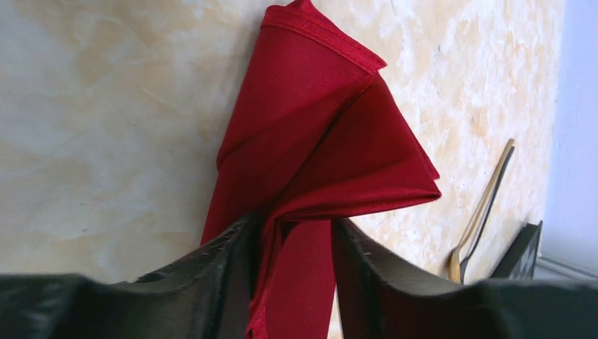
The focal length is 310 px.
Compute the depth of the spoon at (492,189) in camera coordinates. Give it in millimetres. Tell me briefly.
Along the camera's viewing axis, the spoon at (492,189) is 378 millimetres out.
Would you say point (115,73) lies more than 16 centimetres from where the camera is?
no
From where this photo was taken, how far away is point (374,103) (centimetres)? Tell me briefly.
From the lens, point (374,103) is about 14.3 centimetres away.
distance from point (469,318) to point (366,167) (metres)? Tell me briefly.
The Euclidean distance from point (469,318) to point (366,167) measures 0.097 metres.
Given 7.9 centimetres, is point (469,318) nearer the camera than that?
yes
